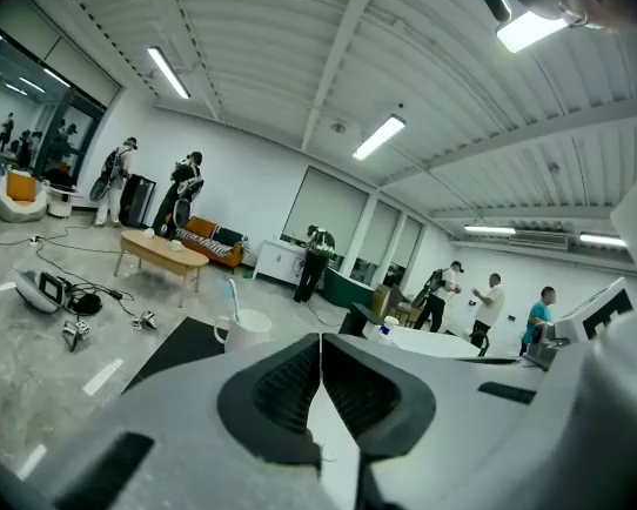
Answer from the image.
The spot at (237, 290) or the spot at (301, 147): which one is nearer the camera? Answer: The spot at (237, 290).
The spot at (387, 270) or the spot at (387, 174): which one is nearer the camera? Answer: The spot at (387, 174).
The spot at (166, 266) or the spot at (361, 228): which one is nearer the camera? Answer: The spot at (166, 266).
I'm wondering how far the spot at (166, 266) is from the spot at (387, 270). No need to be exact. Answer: 4.5 metres.
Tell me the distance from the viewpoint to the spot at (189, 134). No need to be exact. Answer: 2.9 metres.
